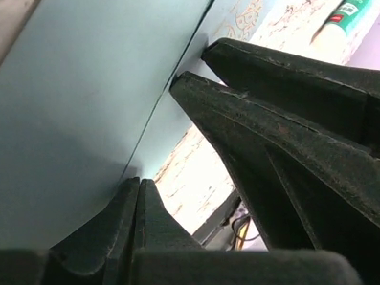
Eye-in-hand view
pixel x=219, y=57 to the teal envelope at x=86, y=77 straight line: 55 mm
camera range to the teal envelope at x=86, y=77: 85 mm
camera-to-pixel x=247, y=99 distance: 108 mm
